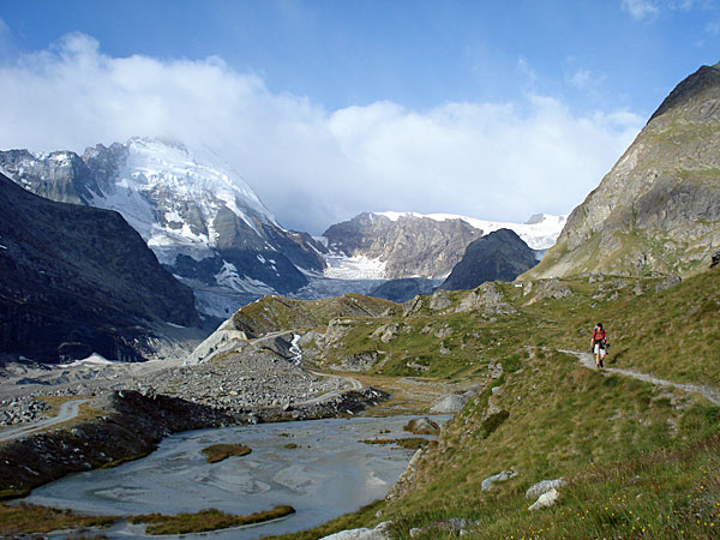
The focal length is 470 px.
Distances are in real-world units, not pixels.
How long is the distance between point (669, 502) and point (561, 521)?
8.01 ft

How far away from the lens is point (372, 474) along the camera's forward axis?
4728 cm

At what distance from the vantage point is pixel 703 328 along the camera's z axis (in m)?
25.1

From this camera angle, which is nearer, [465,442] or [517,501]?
[517,501]

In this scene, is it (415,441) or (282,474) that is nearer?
(282,474)

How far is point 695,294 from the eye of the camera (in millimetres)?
29266

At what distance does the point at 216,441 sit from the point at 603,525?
2557 inches

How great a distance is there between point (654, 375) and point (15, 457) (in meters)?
52.3

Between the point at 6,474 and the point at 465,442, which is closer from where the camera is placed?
the point at 465,442

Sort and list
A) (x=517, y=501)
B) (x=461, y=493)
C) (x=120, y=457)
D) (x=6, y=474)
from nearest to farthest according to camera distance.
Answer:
(x=517, y=501) → (x=461, y=493) → (x=6, y=474) → (x=120, y=457)

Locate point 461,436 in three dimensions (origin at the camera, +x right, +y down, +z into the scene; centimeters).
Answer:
(688, 1128, 3216)

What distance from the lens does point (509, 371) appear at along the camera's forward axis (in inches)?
1341

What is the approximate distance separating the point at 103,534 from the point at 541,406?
2821cm

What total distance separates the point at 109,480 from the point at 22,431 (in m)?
15.2

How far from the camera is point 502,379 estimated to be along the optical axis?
3394 cm

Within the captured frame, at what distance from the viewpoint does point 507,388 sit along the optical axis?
3278 cm

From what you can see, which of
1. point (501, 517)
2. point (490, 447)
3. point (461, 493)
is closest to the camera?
point (501, 517)

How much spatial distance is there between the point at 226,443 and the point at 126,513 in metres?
30.2

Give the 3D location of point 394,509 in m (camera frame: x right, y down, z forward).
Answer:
(1.92, 13.43, 26.58)

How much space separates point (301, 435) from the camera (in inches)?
2832

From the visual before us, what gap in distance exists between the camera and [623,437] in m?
20.9

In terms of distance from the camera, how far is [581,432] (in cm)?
2311

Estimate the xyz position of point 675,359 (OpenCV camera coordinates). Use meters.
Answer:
(16.31, 4.63, 24.53)
